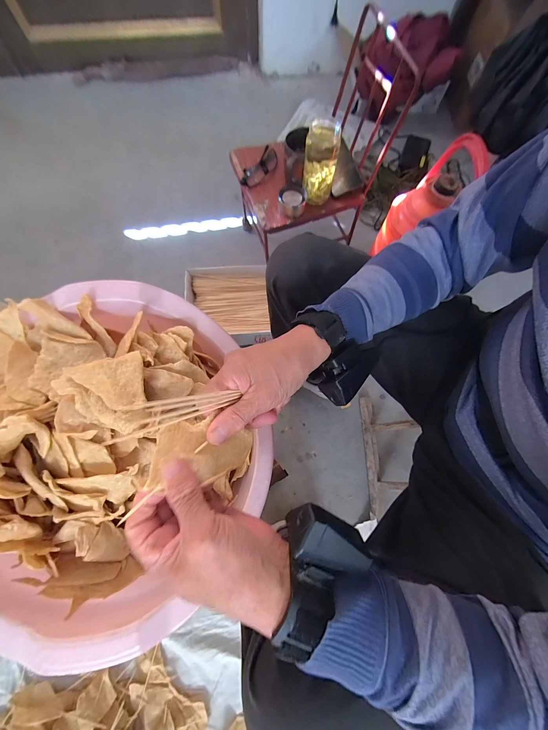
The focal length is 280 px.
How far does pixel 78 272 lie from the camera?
0.89 metres

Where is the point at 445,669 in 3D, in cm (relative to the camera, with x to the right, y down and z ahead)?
(11.7, 20.7, 19.0)

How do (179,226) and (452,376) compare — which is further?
(179,226)

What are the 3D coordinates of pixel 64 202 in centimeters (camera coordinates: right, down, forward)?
(-66.1, -51.4, 88.1)

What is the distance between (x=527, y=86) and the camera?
714mm

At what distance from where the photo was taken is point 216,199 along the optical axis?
105.0cm

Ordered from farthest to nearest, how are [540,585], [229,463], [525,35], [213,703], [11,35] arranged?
1. [11,35]
2. [525,35]
3. [213,703]
4. [540,585]
5. [229,463]

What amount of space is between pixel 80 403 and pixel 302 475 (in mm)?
561

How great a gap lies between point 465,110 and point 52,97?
1622mm

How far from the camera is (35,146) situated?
37.00 inches

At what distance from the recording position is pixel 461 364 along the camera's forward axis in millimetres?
367

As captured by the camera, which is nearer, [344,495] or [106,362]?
[106,362]

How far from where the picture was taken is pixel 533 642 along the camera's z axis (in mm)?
198

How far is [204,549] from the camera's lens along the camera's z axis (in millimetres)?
186

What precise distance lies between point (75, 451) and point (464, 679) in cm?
37.0

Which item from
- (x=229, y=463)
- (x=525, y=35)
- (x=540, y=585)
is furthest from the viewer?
(x=525, y=35)

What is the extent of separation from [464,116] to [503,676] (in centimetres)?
182.0

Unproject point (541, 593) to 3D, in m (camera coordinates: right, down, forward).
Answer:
(0.268, 0.229, 0.280)

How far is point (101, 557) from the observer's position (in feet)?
1.06

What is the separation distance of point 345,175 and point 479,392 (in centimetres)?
60.1

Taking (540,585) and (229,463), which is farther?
(540,585)

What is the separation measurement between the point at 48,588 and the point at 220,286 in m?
0.68

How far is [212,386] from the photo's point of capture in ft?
0.82
